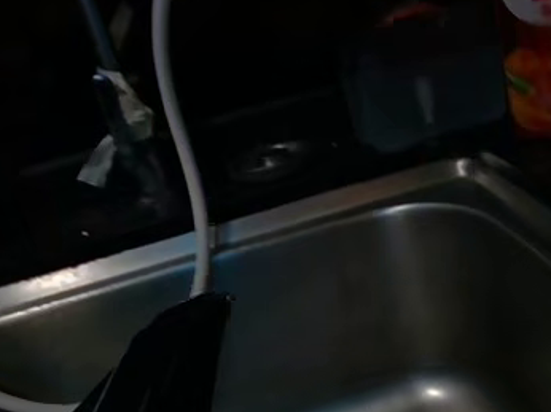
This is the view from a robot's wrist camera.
Prompt: Looking at this photo, what's the depth of the surface at [548, 97]? A rough figure will do. Spell it out.
Response: forty-four centimetres

Prompt: distance camera the surface at [48, 240]
A rough figure will do. Spell it out.
Response: fifty-five centimetres

Prompt: Compute the depth of the surface at [209, 242] in camera coordinates. A rough figure will do. Spell it out.
Response: fifty centimetres

Prompt: Depth of the surface at [365, 105] from the viewer? A rough figure will do. Spell it out.
Response: fifty-three centimetres

Prompt: Depth of the surface at [303, 395] from the viewer? A rough figure will do. Spell it out.
Response: fifty-four centimetres

Prompt: Checking: how far is the surface at [365, 54] from my camera right now? A rough figure will do. Spell it out.
Response: fifty-one centimetres

